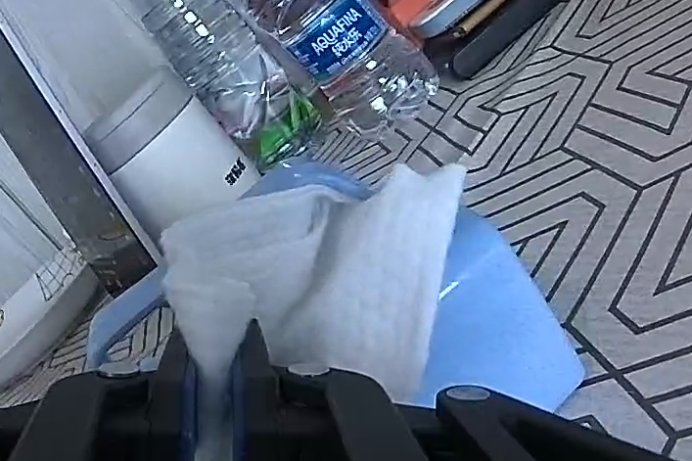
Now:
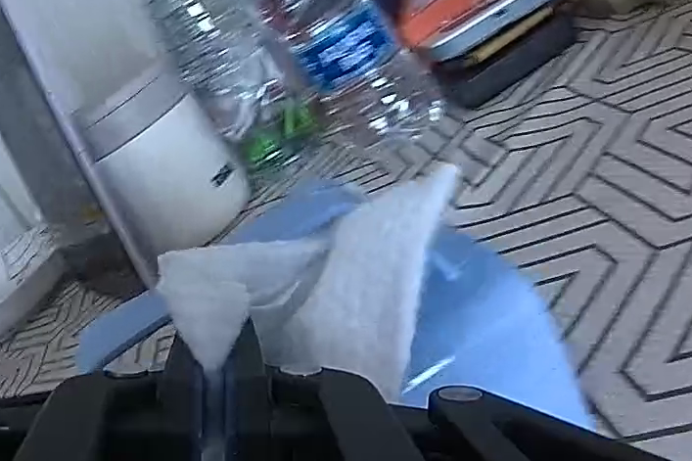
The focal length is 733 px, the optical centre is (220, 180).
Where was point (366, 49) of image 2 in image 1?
[355, 34]
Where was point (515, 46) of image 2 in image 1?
[500, 13]
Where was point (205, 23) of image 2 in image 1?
[200, 29]
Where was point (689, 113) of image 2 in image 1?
[666, 55]
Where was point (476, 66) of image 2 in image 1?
[464, 37]
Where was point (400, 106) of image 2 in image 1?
[396, 85]
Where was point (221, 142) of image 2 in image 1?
[231, 142]
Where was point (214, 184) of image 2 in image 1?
[228, 182]
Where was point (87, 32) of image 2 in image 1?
[97, 53]
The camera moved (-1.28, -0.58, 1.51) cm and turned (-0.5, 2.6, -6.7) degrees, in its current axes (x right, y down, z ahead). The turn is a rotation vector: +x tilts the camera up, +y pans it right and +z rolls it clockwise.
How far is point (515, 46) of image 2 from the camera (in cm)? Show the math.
Match in image 1: (500, 13)
Lens distortion: too large to triangulate
Depth by eye: about 38.9 cm
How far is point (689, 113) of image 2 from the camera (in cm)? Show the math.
Match in image 1: (666, 55)
Lens distortion: too large to triangulate
Depth by eye: about 25.7 cm
